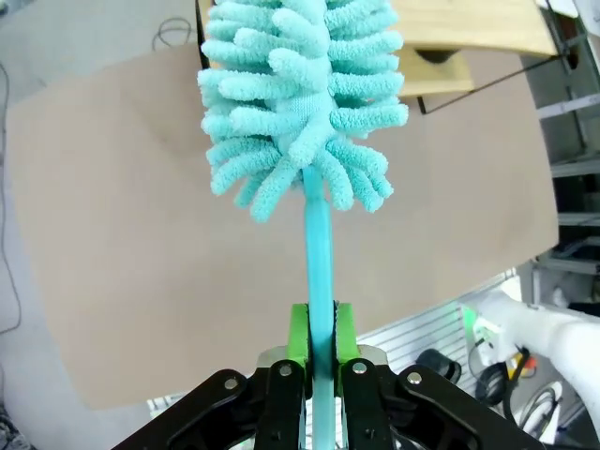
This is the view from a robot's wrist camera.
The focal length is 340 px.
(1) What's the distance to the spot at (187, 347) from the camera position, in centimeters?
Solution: I'd say 55.0 cm.
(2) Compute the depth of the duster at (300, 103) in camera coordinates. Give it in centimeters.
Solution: Looks like 10.9 cm.
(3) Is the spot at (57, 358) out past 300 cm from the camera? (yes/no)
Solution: no
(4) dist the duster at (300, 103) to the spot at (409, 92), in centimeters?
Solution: ~40.3 cm
